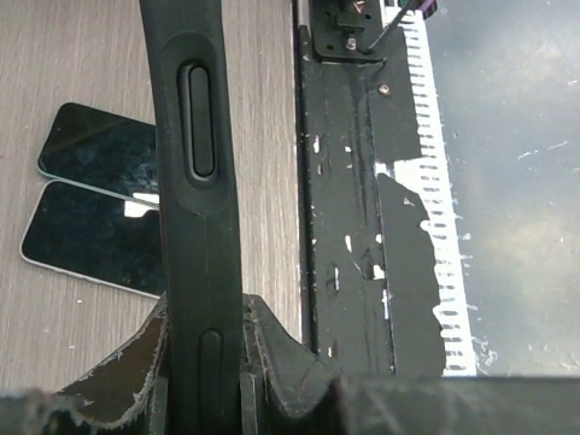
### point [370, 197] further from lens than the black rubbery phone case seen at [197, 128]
yes

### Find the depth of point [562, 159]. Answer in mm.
521 mm

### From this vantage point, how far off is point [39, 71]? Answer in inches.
17.5 in

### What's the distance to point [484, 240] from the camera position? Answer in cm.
47.2 cm

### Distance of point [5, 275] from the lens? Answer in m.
0.375 m

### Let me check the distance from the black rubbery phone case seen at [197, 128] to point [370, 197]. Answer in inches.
15.6 in

